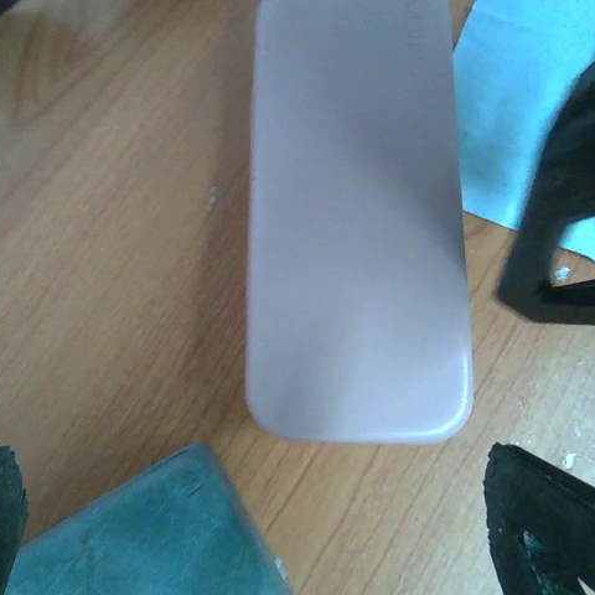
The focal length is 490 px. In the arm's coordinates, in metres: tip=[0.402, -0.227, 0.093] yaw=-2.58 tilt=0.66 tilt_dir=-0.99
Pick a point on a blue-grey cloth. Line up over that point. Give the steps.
Blue-grey cloth: pixel (172, 532)
Spot straight below the gripper: (257, 447)
Offset right in the image: about -0.024 m
Offset up in the image: about -0.021 m
Image right, in the arm's axes = (cos(yaw), sin(yaw)) = (cos(-2.58), sin(-2.58)) = (-0.846, -0.533)
Image up, in the arm's axes = (-sin(yaw), cos(yaw)) = (0.533, -0.846)
Move = offset right * image right + offset up * image up = -0.024 * (-0.846, -0.533) + (-0.021) * (0.533, -0.846) = (0.009, 0.031) m
Target = tip + move = (0.402, -0.227) + (0.009, 0.031) = (0.411, -0.196) m
Distance to move = sqrt(0.009^2 + 0.031^2) = 0.032 m
Already lined up (within 0.02 m)? 0.032 >= 0.02, so no
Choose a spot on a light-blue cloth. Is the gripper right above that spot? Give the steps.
Light-blue cloth: pixel (523, 50)
Spot straight below the gripper: (257, 447)
Offset right in the image: about 0.112 m
Offset up in the image: about 0.157 m
Image right, in the arm's axes = (cos(yaw), sin(yaw)) = (cos(-2.58), sin(-2.58)) = (-0.846, -0.533)
Image up, in the arm's axes = (-sin(yaw), cos(yaw)) = (0.533, -0.846)
Move = offset right * image right + offset up * image up = 0.112 * (-0.846, -0.533) + 0.157 * (0.533, -0.846) = (-0.011, -0.193) m
Target = tip + move = (0.402, -0.227) + (-0.011, -0.193) = (0.391, -0.420) m
Distance to move = sqrt((-0.011)^2 + (-0.193)^2) = 0.193 m
Lined up (within 0.02 m)? 0.193 >= 0.02, so no
